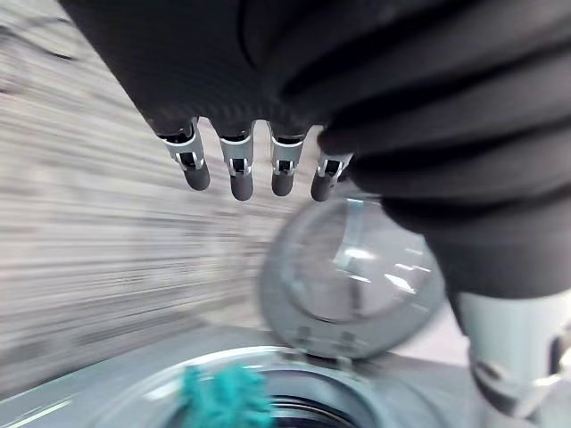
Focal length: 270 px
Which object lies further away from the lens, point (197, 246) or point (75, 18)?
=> Point (197, 246).
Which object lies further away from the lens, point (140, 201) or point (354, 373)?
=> Point (140, 201).
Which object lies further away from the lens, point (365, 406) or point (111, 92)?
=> Point (111, 92).
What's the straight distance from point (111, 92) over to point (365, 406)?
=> 74.1 cm.
